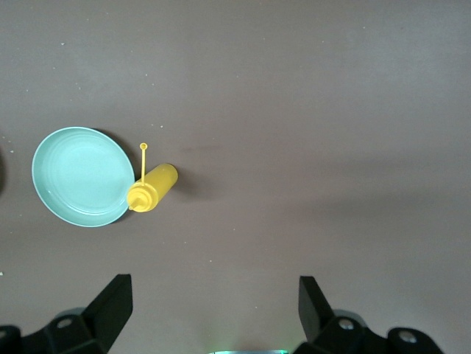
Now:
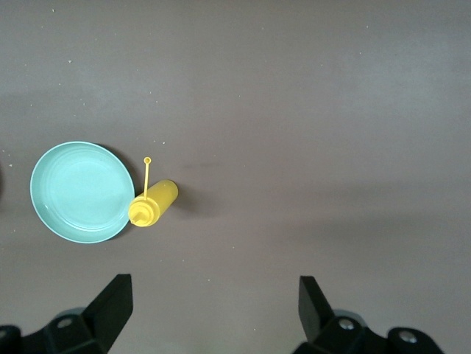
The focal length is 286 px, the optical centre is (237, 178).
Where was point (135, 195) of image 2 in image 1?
[135, 180]
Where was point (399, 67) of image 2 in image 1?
[405, 42]
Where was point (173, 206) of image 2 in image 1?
[173, 189]
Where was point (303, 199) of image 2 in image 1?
[303, 181]
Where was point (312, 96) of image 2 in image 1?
[312, 75]
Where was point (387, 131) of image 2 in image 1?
[391, 110]
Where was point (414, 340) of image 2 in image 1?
on the gripper
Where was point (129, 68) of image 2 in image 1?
[124, 49]
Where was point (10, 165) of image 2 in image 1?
[11, 151]
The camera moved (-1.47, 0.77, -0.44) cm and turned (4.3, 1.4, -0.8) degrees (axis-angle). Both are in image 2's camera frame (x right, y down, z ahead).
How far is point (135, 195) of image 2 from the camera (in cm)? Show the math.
Same point in image 1: (135, 180)
Lens distortion: small
With the camera's turn undone = (135, 180) rotated by (-4.3, -1.4, 0.8) degrees = (127, 200)
Parallax in x = 127 - 135 = -8 px, too small to triangulate
Depth ≈ 56.1 cm
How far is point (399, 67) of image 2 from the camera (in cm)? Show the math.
Same point in image 1: (405, 42)
Lens distortion: small
With the camera's turn undone = (405, 42) rotated by (-4.3, -1.4, 0.8) degrees = (392, 71)
Parallax in x = 392 - 399 = -7 px, too small to triangulate
Depth ≈ 51.9 cm
